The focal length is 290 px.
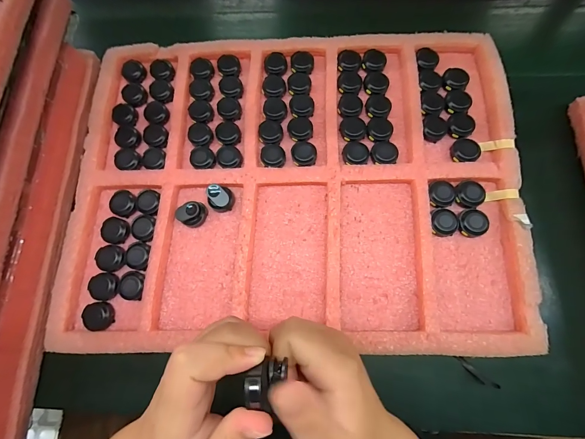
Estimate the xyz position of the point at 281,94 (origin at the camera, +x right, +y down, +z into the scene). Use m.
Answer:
(-0.013, -0.156, 0.363)

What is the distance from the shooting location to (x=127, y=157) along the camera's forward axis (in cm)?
35.1

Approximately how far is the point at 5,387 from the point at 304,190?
36.1cm

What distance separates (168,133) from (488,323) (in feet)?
1.359

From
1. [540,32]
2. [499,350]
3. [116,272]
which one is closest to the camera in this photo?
[499,350]

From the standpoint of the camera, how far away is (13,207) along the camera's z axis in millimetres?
279

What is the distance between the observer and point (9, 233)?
27.8 centimetres

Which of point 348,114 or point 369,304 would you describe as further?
point 348,114

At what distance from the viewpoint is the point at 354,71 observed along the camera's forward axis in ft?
1.196

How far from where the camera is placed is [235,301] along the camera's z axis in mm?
302

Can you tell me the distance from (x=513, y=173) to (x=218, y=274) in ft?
1.115

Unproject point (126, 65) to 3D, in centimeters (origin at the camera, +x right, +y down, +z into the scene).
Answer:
(-21.6, -20.0, 37.8)

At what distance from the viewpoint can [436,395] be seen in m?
0.298

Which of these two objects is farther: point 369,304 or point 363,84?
point 363,84

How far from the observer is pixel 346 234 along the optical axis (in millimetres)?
327

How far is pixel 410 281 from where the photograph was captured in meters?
0.310

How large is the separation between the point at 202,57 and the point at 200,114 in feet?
0.266

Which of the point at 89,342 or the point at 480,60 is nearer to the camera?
the point at 89,342

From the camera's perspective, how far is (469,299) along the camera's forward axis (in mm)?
303

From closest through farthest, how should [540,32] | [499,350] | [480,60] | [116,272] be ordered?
[499,350], [116,272], [480,60], [540,32]

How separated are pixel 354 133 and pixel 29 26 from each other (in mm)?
352

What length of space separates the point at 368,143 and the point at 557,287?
258mm

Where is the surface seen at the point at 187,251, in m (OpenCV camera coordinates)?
(-0.121, 0.036, 0.333)
